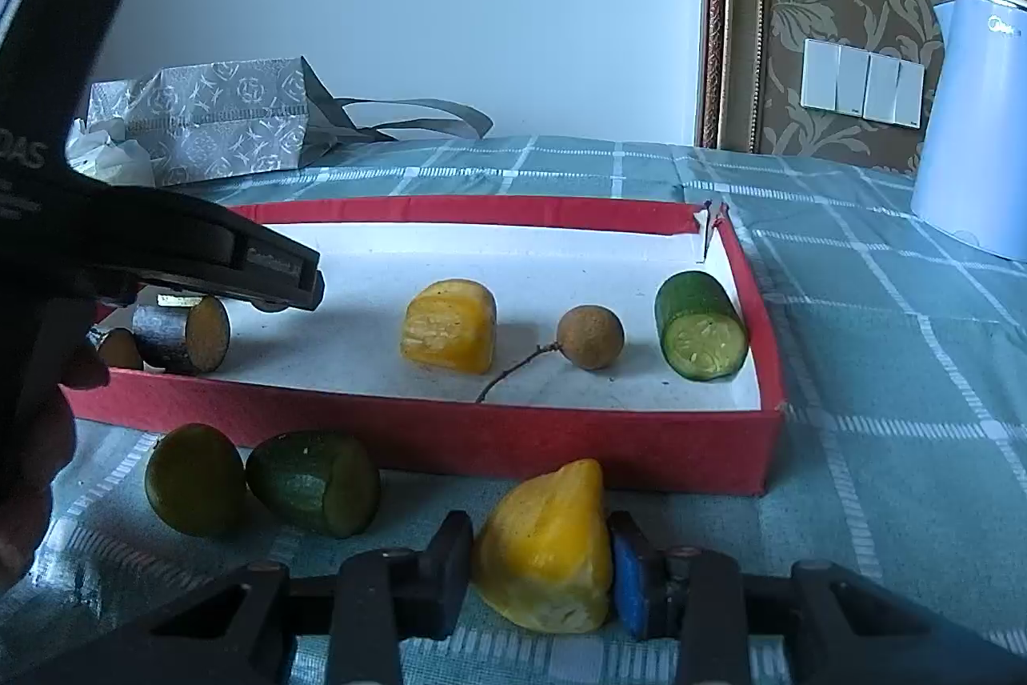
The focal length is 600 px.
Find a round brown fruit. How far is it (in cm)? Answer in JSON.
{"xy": [592, 339], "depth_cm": 23.3}
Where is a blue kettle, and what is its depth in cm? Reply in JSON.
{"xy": [992, 180], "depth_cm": 37.7}
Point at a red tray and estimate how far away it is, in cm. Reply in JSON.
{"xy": [529, 249], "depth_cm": 33.6}
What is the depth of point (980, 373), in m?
0.244
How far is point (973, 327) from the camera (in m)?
0.281
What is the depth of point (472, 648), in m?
0.136
